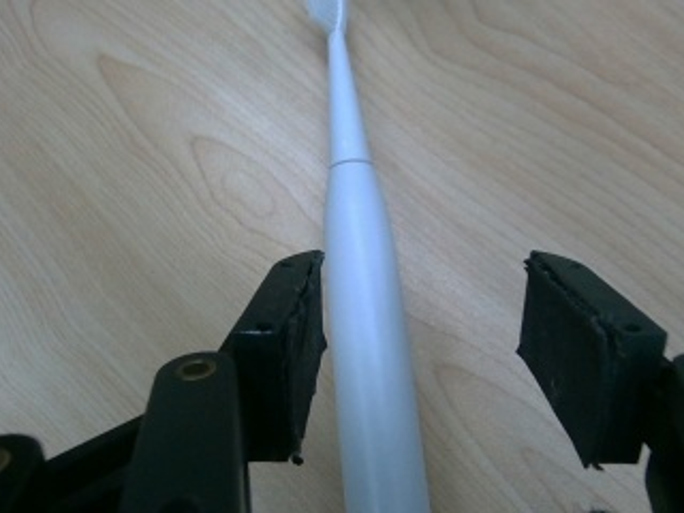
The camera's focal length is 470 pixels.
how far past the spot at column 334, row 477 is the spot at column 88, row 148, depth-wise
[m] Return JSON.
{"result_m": 0.036}
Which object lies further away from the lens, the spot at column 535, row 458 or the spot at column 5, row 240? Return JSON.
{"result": "spot at column 5, row 240"}
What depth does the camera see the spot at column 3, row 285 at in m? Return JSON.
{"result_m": 0.178}
